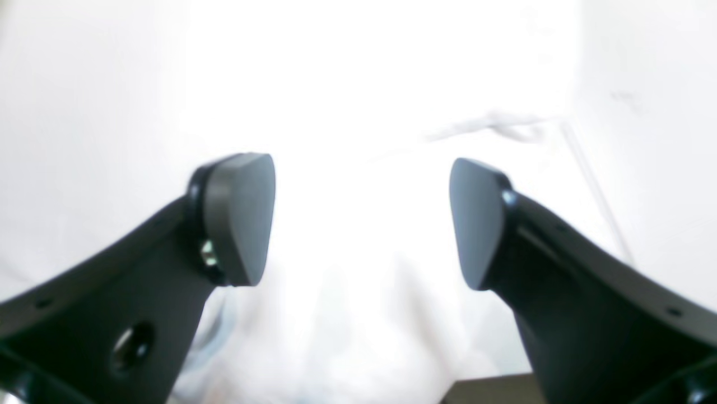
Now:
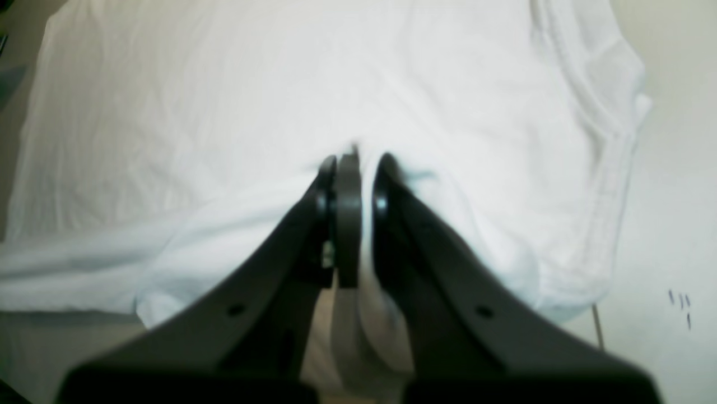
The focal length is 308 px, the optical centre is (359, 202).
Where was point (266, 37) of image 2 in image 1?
out of view
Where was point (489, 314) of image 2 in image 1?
on the gripper
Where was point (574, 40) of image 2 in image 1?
out of view
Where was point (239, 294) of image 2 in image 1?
on the gripper
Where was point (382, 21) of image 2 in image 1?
out of view
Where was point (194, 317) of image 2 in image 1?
on the gripper
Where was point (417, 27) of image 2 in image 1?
out of view
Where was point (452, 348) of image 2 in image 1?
on the gripper
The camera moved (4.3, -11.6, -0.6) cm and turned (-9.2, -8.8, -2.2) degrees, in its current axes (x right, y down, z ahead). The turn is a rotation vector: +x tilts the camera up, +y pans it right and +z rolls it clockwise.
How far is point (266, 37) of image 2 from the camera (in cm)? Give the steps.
Match in image 1: out of view, so can't triangulate
Depth ≈ 26.3 cm
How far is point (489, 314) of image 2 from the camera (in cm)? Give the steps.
Match in image 1: it moves with the camera, so can't triangulate
Depth ≈ 5.8 cm
